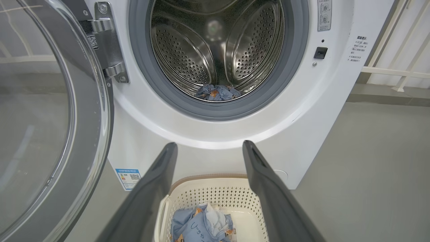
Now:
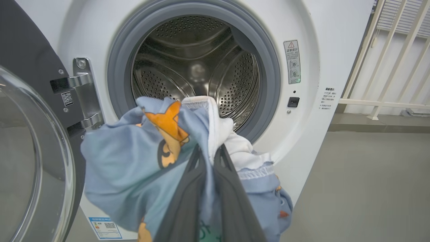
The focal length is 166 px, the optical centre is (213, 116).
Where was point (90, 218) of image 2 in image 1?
[116, 170]
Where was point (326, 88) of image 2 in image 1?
[358, 37]
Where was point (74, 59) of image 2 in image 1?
[96, 4]
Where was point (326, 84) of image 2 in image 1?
[358, 33]
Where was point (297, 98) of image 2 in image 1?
[325, 49]
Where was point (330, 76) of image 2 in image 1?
[363, 23]
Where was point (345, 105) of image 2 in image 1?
[369, 75]
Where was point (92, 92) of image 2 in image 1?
[115, 40]
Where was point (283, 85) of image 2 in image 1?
[311, 33]
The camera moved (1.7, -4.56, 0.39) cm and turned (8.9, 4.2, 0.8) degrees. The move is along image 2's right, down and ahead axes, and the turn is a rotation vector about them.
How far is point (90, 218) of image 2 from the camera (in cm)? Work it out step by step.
In image 1: (116, 170)
Lens distortion: too large to triangulate
Estimated depth: about 40.6 cm
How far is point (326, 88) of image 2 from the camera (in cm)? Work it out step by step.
In image 1: (358, 37)
Lens distortion: too large to triangulate
Estimated depth: about 32.6 cm
